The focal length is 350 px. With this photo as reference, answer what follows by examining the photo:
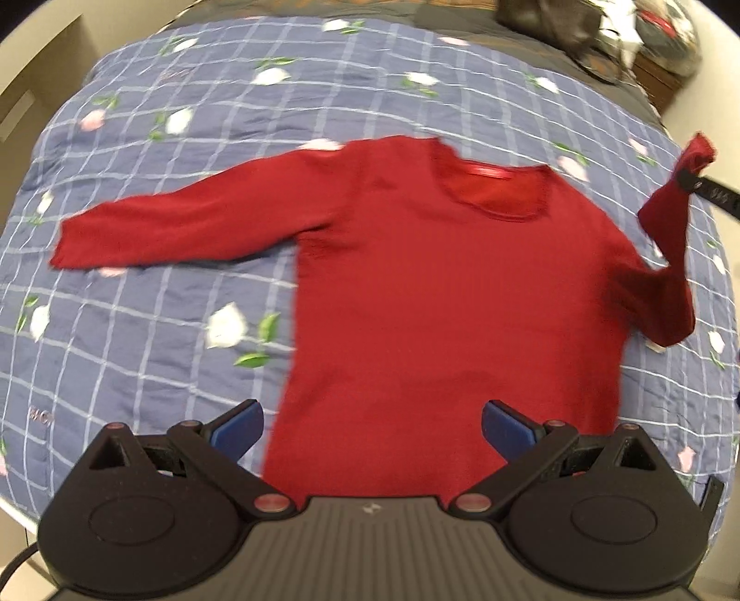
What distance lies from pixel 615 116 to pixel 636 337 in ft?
1.66

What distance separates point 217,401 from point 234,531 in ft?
0.96

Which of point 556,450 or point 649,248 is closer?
point 556,450

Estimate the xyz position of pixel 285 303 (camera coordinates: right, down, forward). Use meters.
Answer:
(-0.090, -0.016, 0.341)

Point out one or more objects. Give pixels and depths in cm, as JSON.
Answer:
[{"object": "blue checked quilt", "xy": [139, 324], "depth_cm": 32.2}]

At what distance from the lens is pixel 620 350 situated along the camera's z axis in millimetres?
353

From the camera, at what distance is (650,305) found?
1.207 ft

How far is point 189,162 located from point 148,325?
22.8 cm

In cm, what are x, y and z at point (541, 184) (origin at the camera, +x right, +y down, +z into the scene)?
(23.2, -18.8, 40.6)

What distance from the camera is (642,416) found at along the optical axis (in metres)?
0.34

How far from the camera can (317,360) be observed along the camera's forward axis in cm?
32.2

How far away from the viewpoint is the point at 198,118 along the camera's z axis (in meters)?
0.40

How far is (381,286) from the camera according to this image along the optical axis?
348 mm

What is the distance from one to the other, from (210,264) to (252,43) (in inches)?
18.01

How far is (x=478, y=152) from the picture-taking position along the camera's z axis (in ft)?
1.36

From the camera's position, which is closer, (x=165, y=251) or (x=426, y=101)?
(x=165, y=251)

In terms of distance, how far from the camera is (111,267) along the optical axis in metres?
0.34

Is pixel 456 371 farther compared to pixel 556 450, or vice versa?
pixel 456 371
